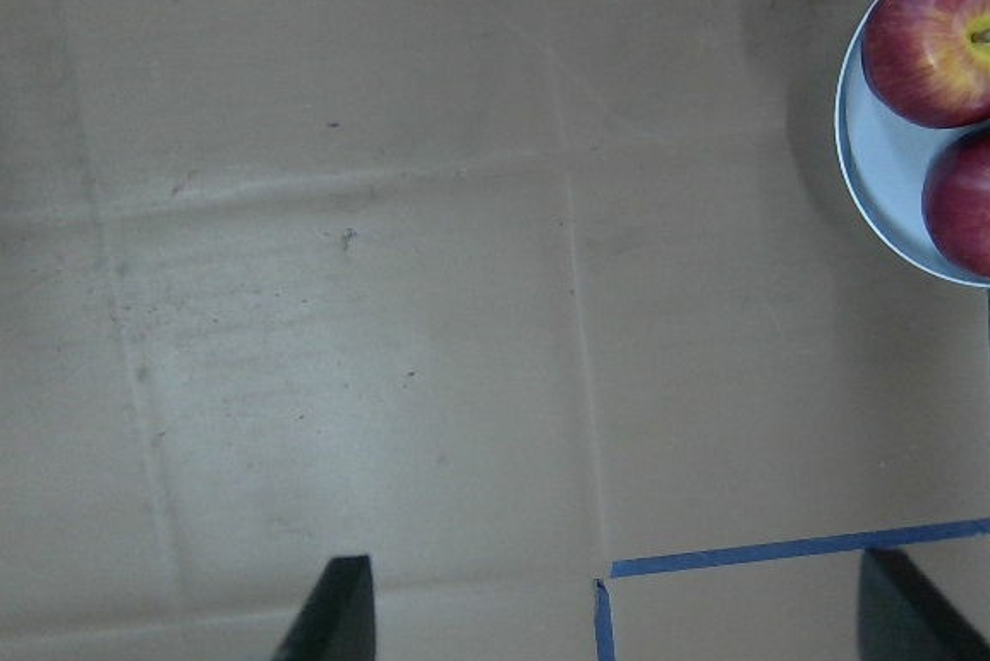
delta to the apple at <954, 42> (gripper frame) - Right 16.4 cm, up 14.5 cm, forward 20.9 cm
delta to the plate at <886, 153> (gripper frame) - Right 16.2 cm, up 10.0 cm, forward 27.4 cm
